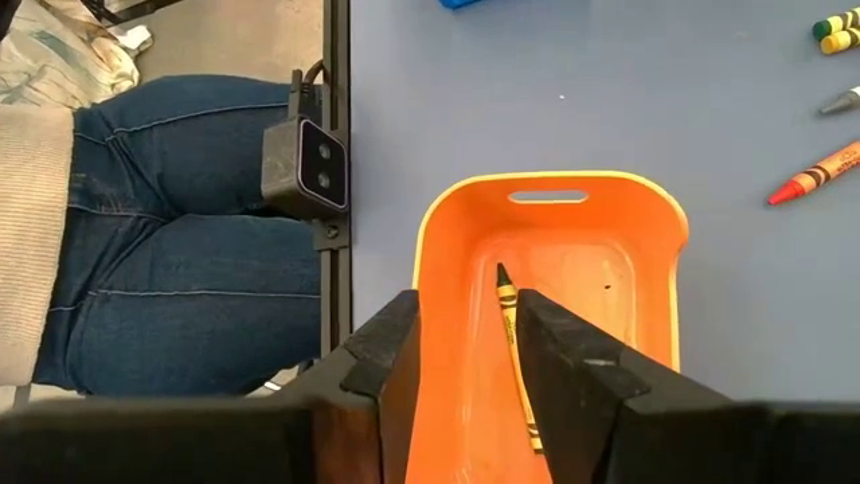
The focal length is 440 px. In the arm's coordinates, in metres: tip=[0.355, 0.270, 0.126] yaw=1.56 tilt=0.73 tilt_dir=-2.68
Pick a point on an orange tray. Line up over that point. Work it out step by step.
Orange tray: pixel (586, 249)
Where the gripper would land: (544, 339)
Gap right in the picture ≈ 0.024 m
Gap up in the picture ≈ 0.043 m
Picture right, in the arm's axes = (cos(yaw), sin(yaw)) = (cos(1.56), sin(1.56)) = (0.011, 1.000)
Picture up, in the arm's axes = (-sin(yaw), cos(yaw)) = (-1.000, 0.011)
Move = gap right · picture right + gap up · picture up = 0.024 · (0.011, 1.000) + 0.043 · (-1.000, 0.011) = (-0.043, 0.024) m
Target = tip + move = (0.355, 0.270) + (-0.043, 0.024) = (0.312, 0.294) m
Length of the move = √((-0.043)² + 0.024²) = 0.049 m
Lined up before moving (within 0.02 m)? 0.049 ≥ 0.02, so no
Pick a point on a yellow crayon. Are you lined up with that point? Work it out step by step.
Yellow crayon: pixel (505, 291)
Where the gripper would land: (544, 339)
Gap right in the picture ≈ -0.016 m
Gap up in the picture ≈ 0.024 m
Picture right, in the arm's axes = (cos(yaw), sin(yaw)) = (cos(1.56), sin(1.56)) = (0.011, 1.000)
Picture up, in the arm's axes = (-sin(yaw), cos(yaw)) = (-1.000, 0.011)
Move = gap right · picture right + gap up · picture up = -0.016 · (0.011, 1.000) + 0.024 · (-1.000, 0.011) = (-0.024, -0.016) m
Target = tip + move = (0.355, 0.270) + (-0.024, -0.016) = (0.331, 0.254) m
Length of the move = √((-0.024)² + (-0.016)²) = 0.029 m
Lined up (within 0.02 m)? 0.029 ≥ 0.02, so no
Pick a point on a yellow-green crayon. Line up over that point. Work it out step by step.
Yellow-green crayon: pixel (835, 24)
Where the gripper would land: (544, 339)
Gap right in the picture ≈ 0.142 m
Gap up in the picture ≈ 0.141 m
Picture right, in the arm's axes = (cos(yaw), sin(yaw)) = (cos(1.56), sin(1.56)) = (0.011, 1.000)
Picture up, in the arm's axes = (-sin(yaw), cos(yaw)) = (-1.000, 0.011)
Move = gap right · picture right + gap up · picture up = 0.142 · (0.011, 1.000) + 0.141 · (-1.000, 0.011) = (-0.139, 0.144) m
Target = tip + move = (0.355, 0.270) + (-0.139, 0.144) = (0.216, 0.414) m
Length of the move = √((-0.139)² + 0.144²) = 0.200 m
Lined up before moving (within 0.02 m)? 0.200 ≥ 0.02, so no
